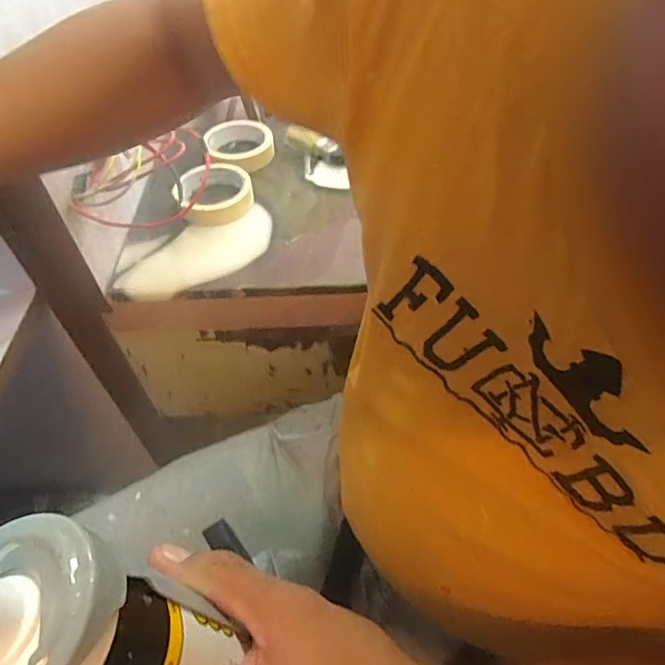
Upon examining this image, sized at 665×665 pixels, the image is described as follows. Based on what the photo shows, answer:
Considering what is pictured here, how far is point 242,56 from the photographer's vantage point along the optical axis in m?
0.296

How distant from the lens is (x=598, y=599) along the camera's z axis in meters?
0.296

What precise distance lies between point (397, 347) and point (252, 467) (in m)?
0.246

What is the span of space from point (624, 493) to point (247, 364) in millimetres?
476

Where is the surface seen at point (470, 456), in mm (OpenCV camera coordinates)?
(87, 78, 319)

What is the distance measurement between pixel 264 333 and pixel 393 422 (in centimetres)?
29.9

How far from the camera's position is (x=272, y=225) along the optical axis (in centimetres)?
60.9

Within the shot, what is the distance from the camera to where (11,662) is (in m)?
0.121

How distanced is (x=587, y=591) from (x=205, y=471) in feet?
1.105

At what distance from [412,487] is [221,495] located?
8.10 inches

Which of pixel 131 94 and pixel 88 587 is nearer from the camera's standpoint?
pixel 88 587

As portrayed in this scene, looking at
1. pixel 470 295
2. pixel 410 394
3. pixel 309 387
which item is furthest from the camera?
pixel 309 387

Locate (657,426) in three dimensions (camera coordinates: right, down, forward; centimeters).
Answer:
(14.3, 4.1, 22.3)

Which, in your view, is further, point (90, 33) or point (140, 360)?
point (140, 360)

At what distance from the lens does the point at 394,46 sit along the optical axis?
0.217 m

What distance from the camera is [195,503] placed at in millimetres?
466

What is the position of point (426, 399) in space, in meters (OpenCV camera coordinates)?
(0.060, 0.042, 0.323)

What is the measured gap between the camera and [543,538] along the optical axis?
0.300 m

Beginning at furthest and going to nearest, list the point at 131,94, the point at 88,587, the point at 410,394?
the point at 131,94 > the point at 410,394 > the point at 88,587

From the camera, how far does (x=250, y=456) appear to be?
0.506 meters

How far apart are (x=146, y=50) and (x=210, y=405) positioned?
0.475 metres

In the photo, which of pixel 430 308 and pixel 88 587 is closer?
pixel 88 587

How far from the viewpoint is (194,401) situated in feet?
2.349
